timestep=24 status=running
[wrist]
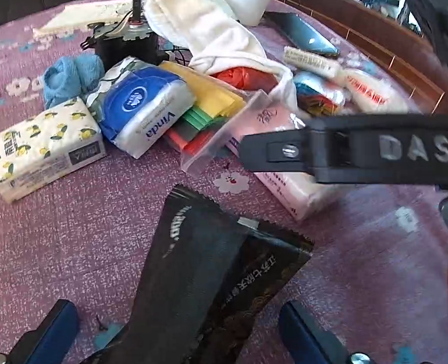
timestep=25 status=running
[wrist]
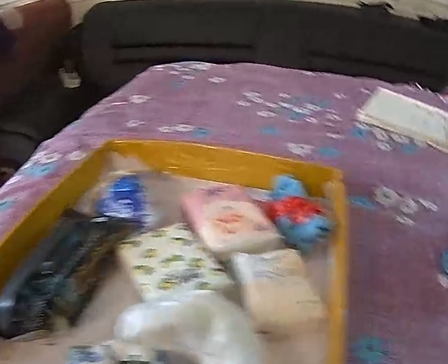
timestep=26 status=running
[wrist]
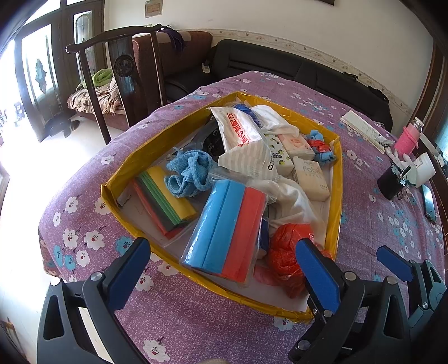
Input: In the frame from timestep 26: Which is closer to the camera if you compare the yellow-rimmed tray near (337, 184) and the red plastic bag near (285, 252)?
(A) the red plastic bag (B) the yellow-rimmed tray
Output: A
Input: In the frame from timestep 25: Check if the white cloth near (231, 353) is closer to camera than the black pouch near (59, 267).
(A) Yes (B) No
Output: A
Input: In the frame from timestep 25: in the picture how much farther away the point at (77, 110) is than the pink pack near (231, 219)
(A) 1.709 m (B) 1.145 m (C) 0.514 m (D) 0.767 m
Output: B
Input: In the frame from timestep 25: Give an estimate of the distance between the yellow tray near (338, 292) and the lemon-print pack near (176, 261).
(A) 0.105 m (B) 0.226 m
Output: A
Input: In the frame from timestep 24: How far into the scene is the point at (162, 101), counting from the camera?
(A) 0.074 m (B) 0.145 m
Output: B
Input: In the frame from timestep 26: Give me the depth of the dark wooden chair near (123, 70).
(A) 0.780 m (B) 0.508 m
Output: B
